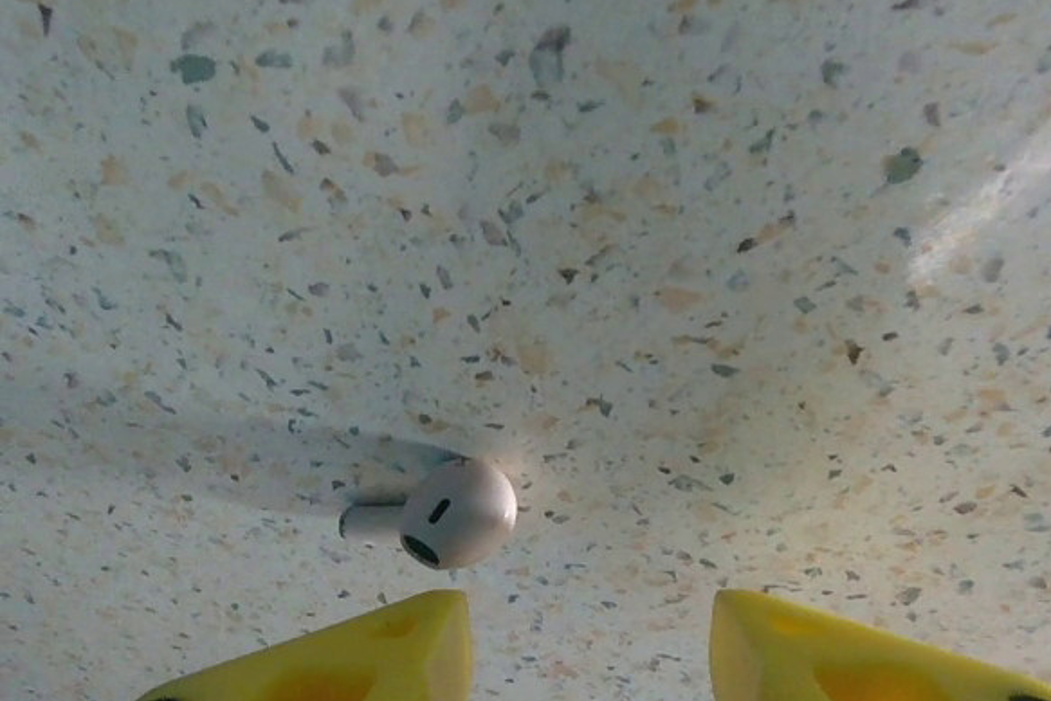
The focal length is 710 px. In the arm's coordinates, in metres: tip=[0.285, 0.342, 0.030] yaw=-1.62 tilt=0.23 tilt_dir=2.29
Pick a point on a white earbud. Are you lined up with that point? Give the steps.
White earbud: at (455, 519)
Going straight down, the gripper lands at: (609, 519)
Error right in the image ~ -0.020 m
Error up in the image ~ 0.007 m
Image right, in the arm's axes = (cos(yaw), sin(yaw)) = (cos(-1.62), sin(-1.62)) = (-0.049, -0.999)
Image up, in the arm's axes = (-sin(yaw), cos(yaw)) = (0.999, -0.049)
Move = error right * image right + error up * image up = -0.020 * (-0.049, -0.999) + 0.007 * (0.999, -0.049) = (0.008, 0.020) m
New position = tip + move = (0.285, 0.342) + (0.008, 0.020) = (0.293, 0.362) m
Distance to move = sqrt(0.008**2 + 0.020**2) = 0.022 m
Lined up (within 0.02 m)? 0.022 >= 0.02, so no
